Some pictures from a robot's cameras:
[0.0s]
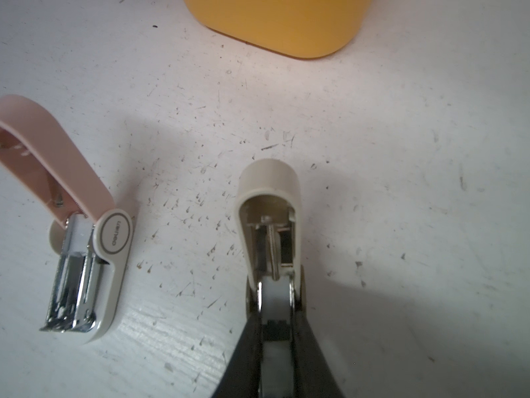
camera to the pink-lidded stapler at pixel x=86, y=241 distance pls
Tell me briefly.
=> 4.7 in, roughly.
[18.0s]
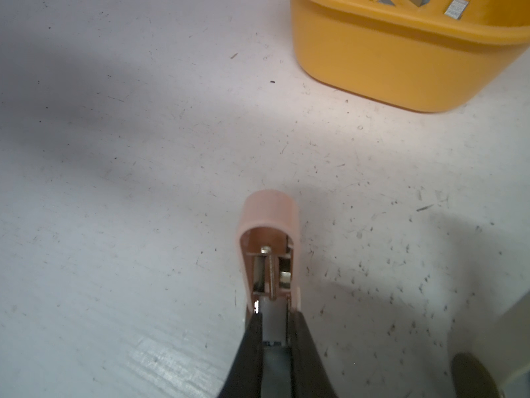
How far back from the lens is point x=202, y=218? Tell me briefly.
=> About 5.9 in.
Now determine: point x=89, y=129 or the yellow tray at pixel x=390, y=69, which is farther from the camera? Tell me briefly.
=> Point x=89, y=129 lies farther out.
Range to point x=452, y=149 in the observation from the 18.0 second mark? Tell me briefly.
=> I'd estimate 5.8 in.
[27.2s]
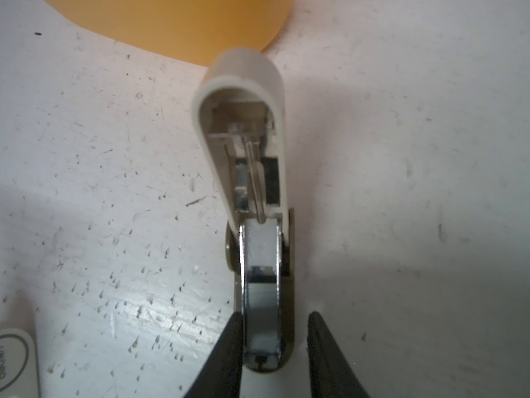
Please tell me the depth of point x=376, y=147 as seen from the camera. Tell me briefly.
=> The camera is 4.3 in from point x=376, y=147.
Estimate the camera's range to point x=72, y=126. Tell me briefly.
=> Roughly 5.2 in from the viewpoint.
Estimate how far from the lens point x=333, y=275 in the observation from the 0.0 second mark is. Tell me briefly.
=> Its depth is about 4.8 in.
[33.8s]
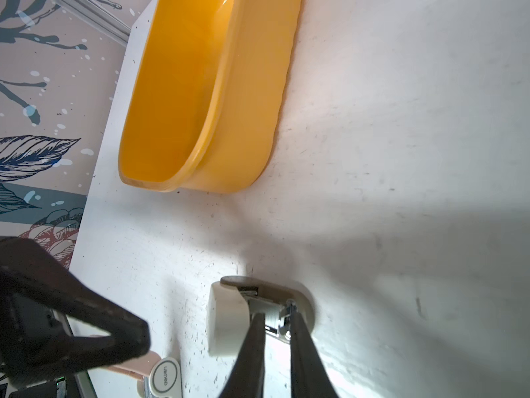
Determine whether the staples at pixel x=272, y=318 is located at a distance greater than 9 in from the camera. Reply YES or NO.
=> NO
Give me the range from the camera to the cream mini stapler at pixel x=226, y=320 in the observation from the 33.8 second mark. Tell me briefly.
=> The depth is 4.3 in.
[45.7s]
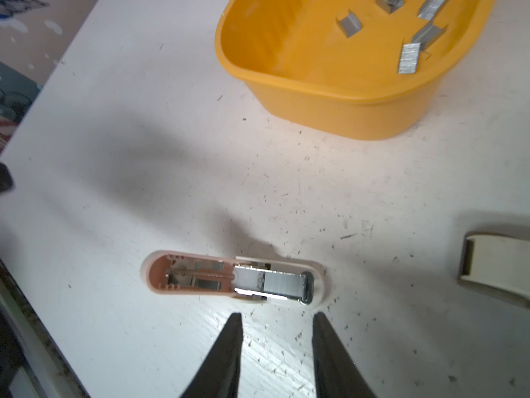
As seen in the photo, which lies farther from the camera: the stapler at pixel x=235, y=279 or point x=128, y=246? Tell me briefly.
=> Point x=128, y=246 is deeper.
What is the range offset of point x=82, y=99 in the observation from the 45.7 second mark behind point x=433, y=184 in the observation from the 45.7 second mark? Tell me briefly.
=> Point x=82, y=99 in the observation from the 45.7 second mark sits 8.9 in further back.
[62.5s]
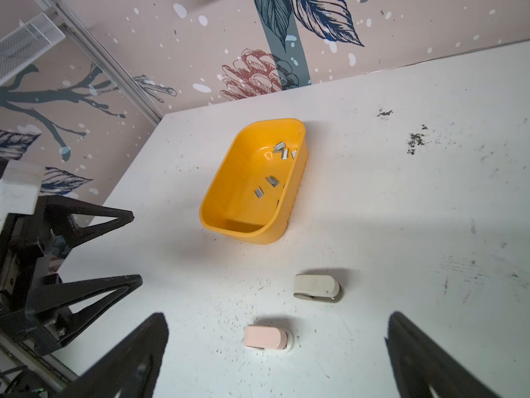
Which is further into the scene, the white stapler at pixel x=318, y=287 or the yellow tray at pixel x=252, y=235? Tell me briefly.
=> The yellow tray, by depth.
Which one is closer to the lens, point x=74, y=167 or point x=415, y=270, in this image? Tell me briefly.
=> Closer: point x=415, y=270
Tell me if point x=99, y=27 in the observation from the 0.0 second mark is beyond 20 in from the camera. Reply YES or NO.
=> NO
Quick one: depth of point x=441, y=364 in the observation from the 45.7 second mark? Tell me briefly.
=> The camera is 4.6 in from point x=441, y=364 in the observation from the 45.7 second mark.
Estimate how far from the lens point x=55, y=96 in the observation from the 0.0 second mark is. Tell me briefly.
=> Its depth is about 6.9 in.
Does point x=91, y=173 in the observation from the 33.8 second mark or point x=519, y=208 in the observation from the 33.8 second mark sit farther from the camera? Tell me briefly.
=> Looks like point x=91, y=173 in the observation from the 33.8 second mark.
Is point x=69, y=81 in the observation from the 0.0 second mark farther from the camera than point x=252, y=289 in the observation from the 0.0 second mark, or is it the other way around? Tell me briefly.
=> Point x=69, y=81 in the observation from the 0.0 second mark, by depth.
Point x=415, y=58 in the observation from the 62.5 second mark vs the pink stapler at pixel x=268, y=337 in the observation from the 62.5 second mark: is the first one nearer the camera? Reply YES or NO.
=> NO
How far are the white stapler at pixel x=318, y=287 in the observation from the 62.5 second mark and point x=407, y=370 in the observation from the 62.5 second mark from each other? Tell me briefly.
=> 8.4 in or so.
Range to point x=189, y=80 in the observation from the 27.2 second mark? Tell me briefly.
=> Roughly 5.0 in from the viewpoint.
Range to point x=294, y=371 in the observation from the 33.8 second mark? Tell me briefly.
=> It's roughly 2.8 in from the lens.
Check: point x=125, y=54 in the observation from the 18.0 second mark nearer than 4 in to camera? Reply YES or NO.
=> NO
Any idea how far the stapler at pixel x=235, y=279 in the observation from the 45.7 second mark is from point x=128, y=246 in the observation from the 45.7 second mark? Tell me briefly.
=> Somewhere around 5.6 in.
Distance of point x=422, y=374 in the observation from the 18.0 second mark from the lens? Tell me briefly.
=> Point x=422, y=374 in the observation from the 18.0 second mark sits about 4.2 in away.
